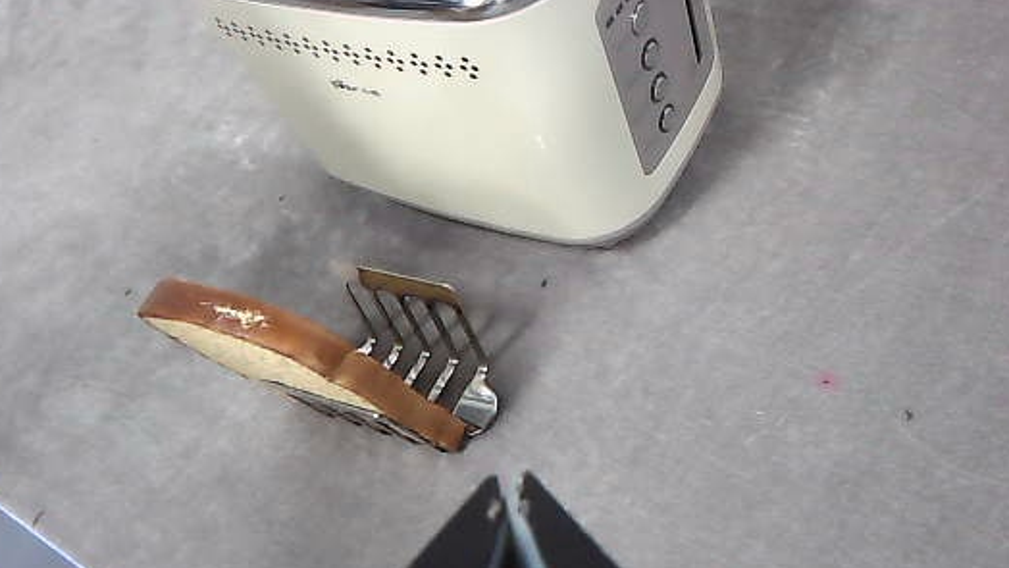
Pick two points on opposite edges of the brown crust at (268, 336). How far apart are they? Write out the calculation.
True size ~ 15.8 cm
Endpoints: (155, 287), (462, 421)
Size in the image = sqrt((462 - 155)**2 + (421 - 287)**2) = 335 px
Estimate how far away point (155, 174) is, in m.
0.65
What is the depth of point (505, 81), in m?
0.36
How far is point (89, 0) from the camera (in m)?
0.82
